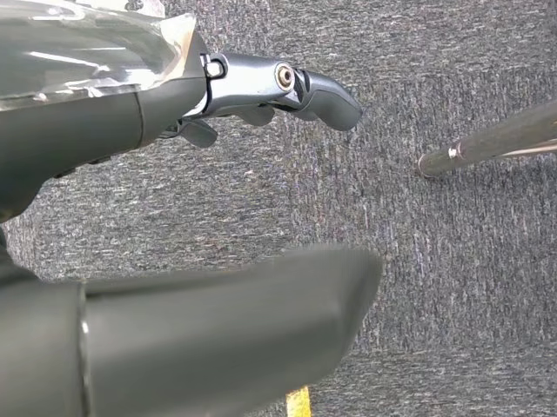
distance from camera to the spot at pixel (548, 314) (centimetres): 56.9
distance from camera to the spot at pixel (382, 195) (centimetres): 53.8
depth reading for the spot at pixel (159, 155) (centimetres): 50.7
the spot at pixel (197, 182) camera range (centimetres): 51.6
